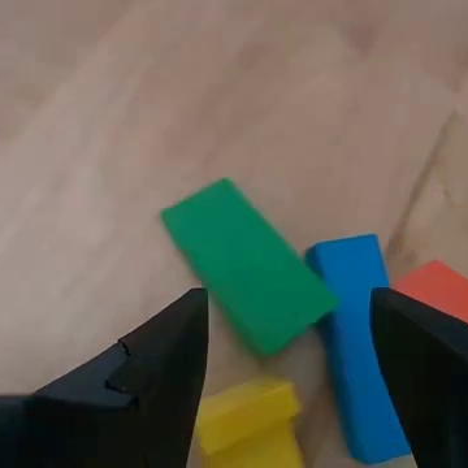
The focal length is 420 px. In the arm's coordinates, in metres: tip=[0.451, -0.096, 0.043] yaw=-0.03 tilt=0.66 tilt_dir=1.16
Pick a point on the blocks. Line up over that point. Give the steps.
Blocks: at (246, 264)
Spot straight below the gripper: (259, 318)
Gap right in the picture ≈ -0.003 m
Gap up in the picture ≈ 0.018 m
Picture right, in the arm's axes = (cos(yaw), sin(yaw)) = (cos(-0.03), sin(-0.03)) = (1.000, -0.030)
Picture up, in the arm's axes = (-sin(yaw), cos(yaw)) = (0.030, 1.000)
Move = gap right × picture right + gap up × picture up = -0.003 × (1.000, -0.030) + 0.018 × (0.030, 1.000) = (-0.002, 0.018) m
Goal = tip + move = (0.451, -0.096) + (-0.002, 0.018) = (0.449, -0.078) m
Distance to move = √((-0.002)² + 0.018²) = 0.018 m
Lined up before moving (within 0.02 m)? 0.018 < 0.02, so yes
